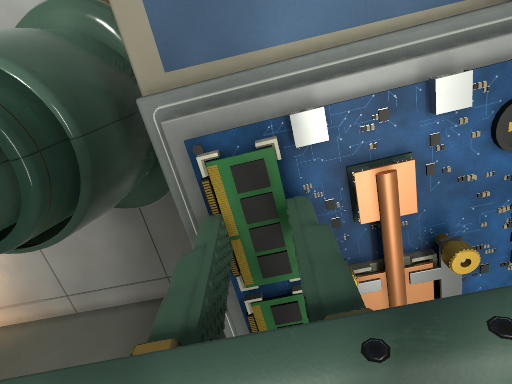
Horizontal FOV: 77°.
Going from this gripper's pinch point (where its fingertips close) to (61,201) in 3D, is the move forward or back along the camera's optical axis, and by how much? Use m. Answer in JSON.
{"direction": "forward", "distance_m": 0.304}

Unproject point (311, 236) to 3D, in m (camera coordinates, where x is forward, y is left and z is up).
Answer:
(0.112, -0.019, -0.015)

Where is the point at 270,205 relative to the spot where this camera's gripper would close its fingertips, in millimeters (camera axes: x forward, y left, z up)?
(-7, -5, 9)

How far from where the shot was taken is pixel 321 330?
0.197 feet

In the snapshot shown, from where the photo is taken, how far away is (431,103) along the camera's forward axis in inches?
5.22

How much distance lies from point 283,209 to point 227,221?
27mm

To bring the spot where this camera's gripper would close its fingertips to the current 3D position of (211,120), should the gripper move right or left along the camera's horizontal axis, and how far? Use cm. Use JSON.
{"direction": "left", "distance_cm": 2.1}

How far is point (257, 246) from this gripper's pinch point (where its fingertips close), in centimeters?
1.1

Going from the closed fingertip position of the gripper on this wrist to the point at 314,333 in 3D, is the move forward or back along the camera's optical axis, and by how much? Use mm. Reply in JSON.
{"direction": "back", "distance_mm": 92}

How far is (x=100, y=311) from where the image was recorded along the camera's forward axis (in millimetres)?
1231

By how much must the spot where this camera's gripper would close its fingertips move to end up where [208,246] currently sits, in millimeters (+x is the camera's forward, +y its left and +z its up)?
(-27, 20, -6)

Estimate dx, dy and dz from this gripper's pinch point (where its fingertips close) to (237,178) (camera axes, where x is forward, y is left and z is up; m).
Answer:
(-0.012, 0.009, 0.021)

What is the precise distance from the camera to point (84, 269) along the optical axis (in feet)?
3.845

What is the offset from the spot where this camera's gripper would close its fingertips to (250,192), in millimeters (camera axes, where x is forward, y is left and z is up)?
(-8, 4, 15)

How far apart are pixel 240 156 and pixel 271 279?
67mm

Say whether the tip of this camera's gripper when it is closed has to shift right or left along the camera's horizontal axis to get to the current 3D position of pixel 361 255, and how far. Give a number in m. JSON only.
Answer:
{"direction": "right", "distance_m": 0.053}

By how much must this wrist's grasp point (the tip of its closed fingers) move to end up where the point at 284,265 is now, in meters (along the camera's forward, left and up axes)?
(0.006, -0.013, -0.021)

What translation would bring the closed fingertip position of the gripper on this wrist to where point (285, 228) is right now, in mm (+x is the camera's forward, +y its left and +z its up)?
(-1, -13, -2)

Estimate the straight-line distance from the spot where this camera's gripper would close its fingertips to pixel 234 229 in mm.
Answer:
12

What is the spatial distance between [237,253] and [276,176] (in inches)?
1.73
